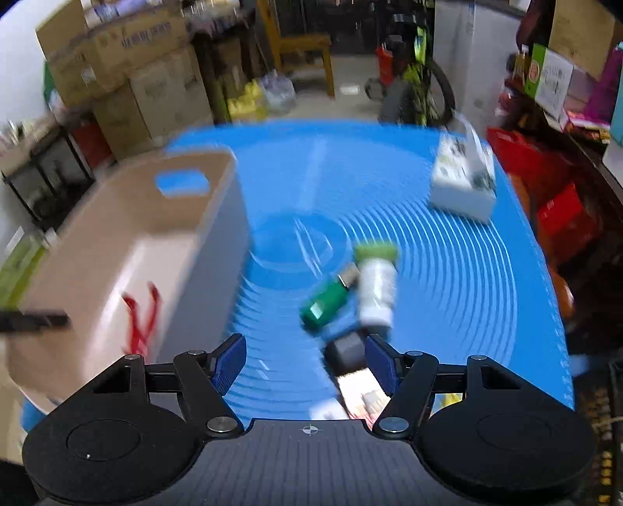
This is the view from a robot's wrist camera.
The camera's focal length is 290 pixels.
I want to know how far the bin at (x=129, y=234) is from the camera.
about 13.7 inches
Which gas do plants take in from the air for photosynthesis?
Carbon dioxide
Can you tell how far the green bottle at (x=327, y=302) is from the camera?
about 10.7 inches
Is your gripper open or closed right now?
My gripper is open, with its two jaws spread apart.
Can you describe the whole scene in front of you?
A blue table stands in a cluttered room, holding a large open bin with a red object inside, a few small bottles and a tissue pack. Cardboard boxes are stacked in the background on the left, and there is a wooden chair and a bicycle further back. Shelves and assorted items crowd the right side.
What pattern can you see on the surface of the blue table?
The blue tabletop has a pattern of curved, concentric lines.
depth check: the colourful box at (x=362, y=393) vs the green cap at (x=376, y=252), which is farther
the green cap
Say the depth of the white tissue pack at (x=463, y=175).
about 12.6 inches
